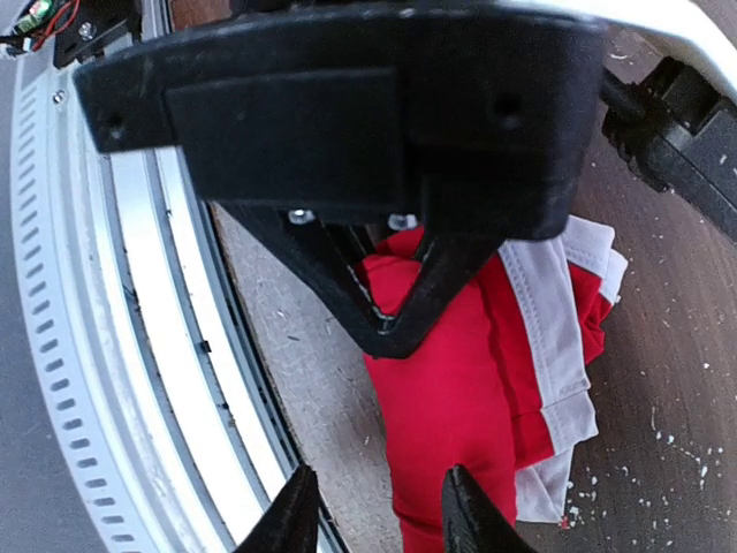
Input: I need to know: is the spot at (73, 269) nearer the camera than the spot at (477, 385) is? (Y/N)
Output: N
Input: Estimate the distance from the camera to the spot at (78, 164).
Output: About 172 millimeters
Input: If I'm looking through this camera, how far away is the spot at (329, 39)?
Output: About 31 millimeters
